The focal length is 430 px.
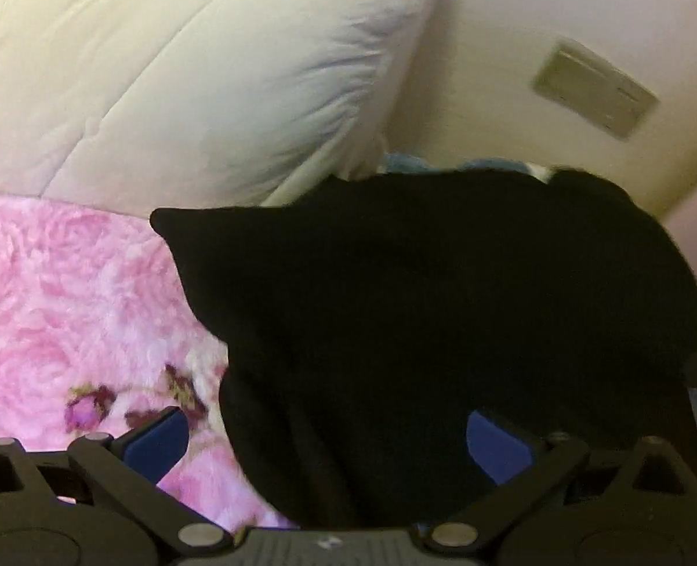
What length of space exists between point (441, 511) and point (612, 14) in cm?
51.6

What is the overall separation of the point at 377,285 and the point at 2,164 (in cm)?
35.7

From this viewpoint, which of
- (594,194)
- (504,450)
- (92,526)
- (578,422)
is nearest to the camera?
(92,526)

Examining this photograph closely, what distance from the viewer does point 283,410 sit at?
0.276 m

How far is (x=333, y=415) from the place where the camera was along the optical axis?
267 mm

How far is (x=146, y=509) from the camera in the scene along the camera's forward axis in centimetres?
6.2

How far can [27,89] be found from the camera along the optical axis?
25.2cm

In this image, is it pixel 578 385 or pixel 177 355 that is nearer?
pixel 578 385

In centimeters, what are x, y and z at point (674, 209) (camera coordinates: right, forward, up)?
(53.0, 55.0, 12.6)

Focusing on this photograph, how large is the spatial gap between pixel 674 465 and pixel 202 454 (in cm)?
29.2

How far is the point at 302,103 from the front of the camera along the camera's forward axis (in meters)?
0.306

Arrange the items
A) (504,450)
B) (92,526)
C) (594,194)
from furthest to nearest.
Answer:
(594,194)
(504,450)
(92,526)

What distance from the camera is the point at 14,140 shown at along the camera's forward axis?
0.279 metres

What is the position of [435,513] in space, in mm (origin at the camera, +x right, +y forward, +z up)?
(57, 245, -146)

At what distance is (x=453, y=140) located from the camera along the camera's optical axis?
1.794 feet

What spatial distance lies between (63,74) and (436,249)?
309mm

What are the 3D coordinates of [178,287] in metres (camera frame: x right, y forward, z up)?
(-0.140, 0.339, -0.003)

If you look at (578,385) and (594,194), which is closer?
(578,385)

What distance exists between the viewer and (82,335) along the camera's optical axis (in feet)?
0.985

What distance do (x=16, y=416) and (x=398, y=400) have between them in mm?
296

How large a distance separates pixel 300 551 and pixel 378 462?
0.215 meters

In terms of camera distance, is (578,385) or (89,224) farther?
(89,224)

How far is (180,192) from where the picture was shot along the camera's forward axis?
33.9cm
